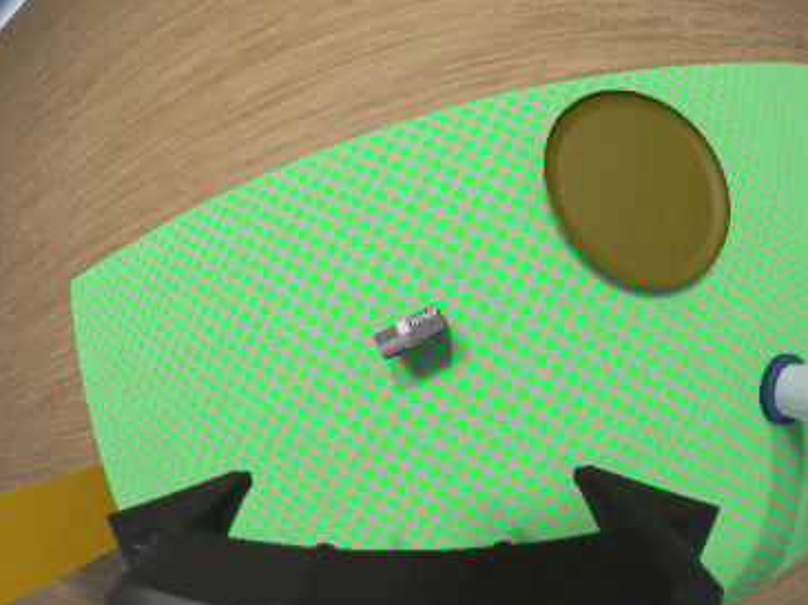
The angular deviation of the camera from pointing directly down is 10°.
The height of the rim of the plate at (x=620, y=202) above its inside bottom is 1.4 cm.
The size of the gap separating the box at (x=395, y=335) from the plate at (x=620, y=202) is 15.3 cm.
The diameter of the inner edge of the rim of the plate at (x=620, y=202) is 24.1 cm.
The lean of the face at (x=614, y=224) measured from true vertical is 90°.
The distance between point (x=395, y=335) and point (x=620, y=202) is 28.8 cm.
